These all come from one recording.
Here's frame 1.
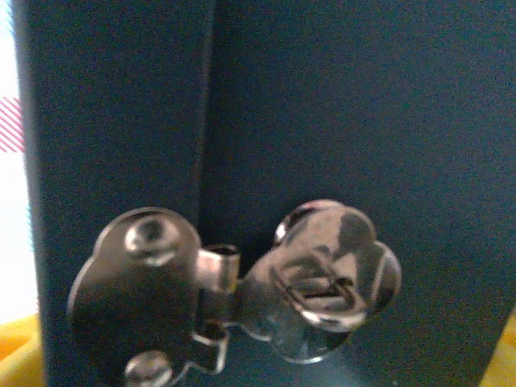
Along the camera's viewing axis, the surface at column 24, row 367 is 6 centimeters out.
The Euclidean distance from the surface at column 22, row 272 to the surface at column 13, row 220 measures 9 centimeters.
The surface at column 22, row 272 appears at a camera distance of 53 centimeters.
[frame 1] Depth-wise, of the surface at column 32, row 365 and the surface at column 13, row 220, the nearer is the surface at column 32, row 365.
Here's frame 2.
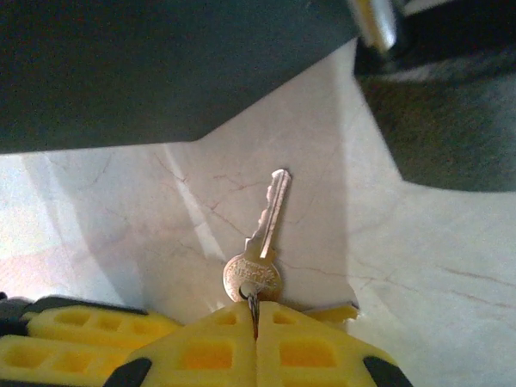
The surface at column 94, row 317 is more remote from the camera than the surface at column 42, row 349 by 2 centimeters.
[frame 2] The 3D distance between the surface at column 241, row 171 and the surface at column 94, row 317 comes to 7 centimeters.
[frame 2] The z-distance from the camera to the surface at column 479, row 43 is 3 centimeters.
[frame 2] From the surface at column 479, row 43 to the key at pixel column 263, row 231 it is 7 centimeters.
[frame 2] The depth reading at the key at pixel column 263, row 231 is 9 centimeters.
